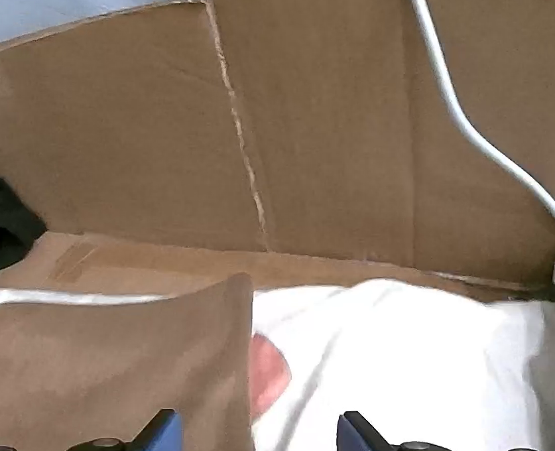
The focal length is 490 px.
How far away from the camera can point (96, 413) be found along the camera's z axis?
0.911ft

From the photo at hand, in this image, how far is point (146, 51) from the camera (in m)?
0.32

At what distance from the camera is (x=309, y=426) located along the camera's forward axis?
0.26m

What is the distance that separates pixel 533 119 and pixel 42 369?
0.36m

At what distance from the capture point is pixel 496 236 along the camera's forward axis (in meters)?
0.32

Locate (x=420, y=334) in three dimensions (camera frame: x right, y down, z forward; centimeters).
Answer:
(8.8, 6.5, 28.6)

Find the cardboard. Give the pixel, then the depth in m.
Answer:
[335,122], 0.316 m

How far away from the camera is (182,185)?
1.309ft

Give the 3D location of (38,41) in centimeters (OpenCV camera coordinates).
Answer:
(-18.6, -15.4, 34.0)

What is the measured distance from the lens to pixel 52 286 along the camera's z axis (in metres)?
0.44

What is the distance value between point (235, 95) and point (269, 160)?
5.5cm

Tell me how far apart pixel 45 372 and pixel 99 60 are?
23.2 centimetres

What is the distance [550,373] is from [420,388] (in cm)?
8.5

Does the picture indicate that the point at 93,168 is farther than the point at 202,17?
Yes

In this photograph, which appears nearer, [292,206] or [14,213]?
[292,206]

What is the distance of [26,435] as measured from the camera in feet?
0.89

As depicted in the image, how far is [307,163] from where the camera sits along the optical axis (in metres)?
0.34

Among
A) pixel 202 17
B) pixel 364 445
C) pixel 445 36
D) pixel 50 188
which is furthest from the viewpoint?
pixel 50 188
